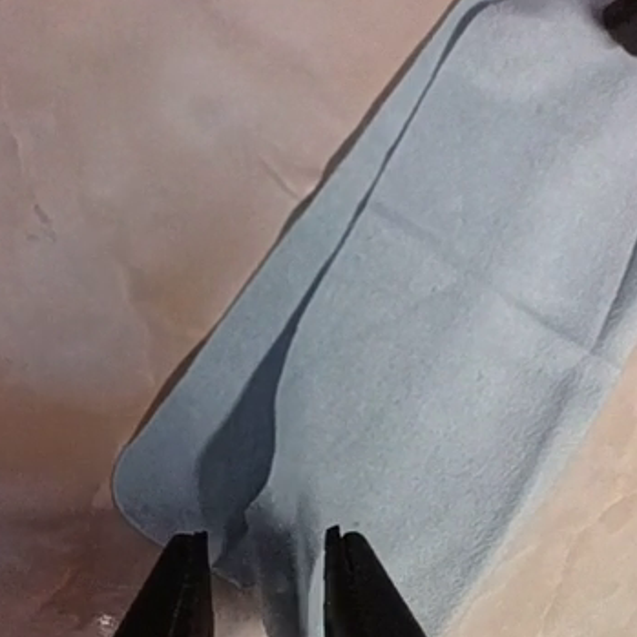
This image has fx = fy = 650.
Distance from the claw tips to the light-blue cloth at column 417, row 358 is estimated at 0.04 meters.
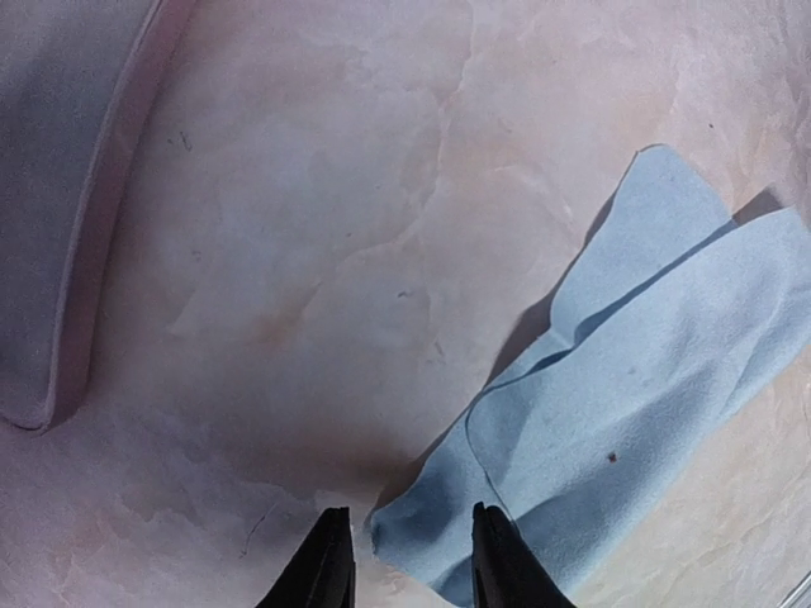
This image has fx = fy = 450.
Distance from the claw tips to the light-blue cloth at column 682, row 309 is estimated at 0.09 meters.
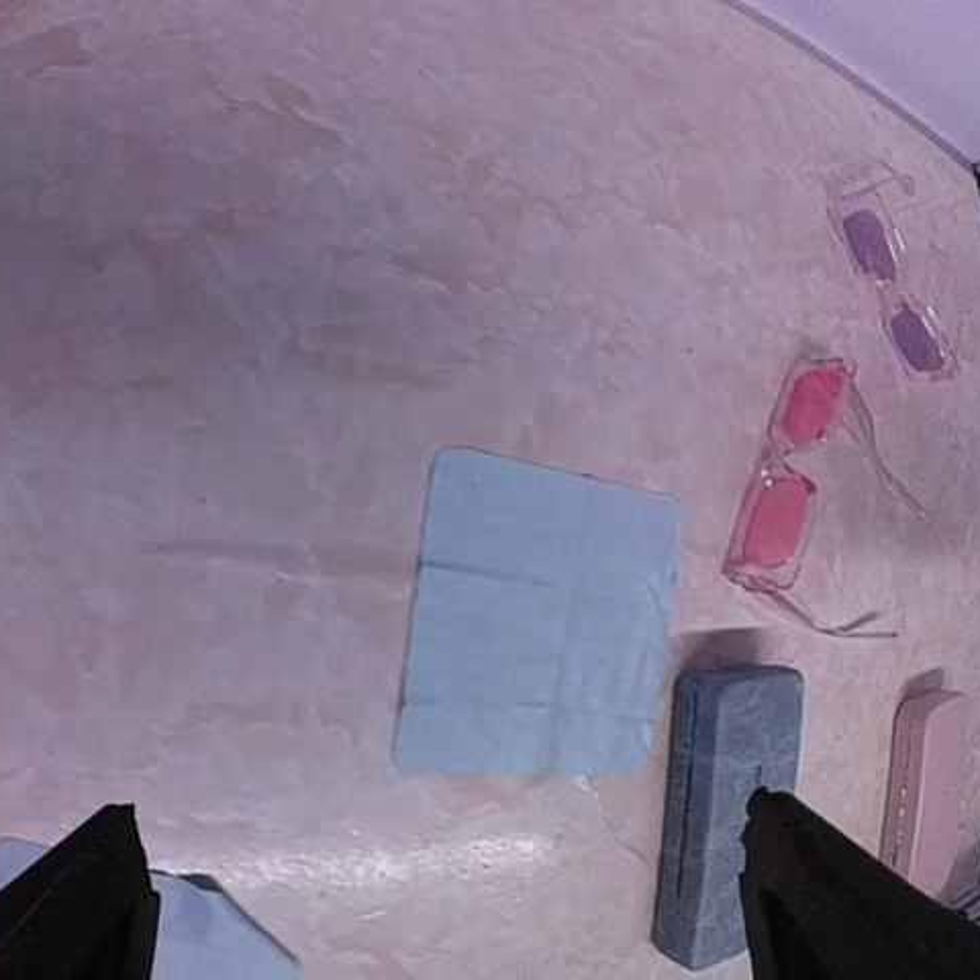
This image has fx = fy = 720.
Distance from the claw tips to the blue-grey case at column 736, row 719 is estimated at 0.27 meters.
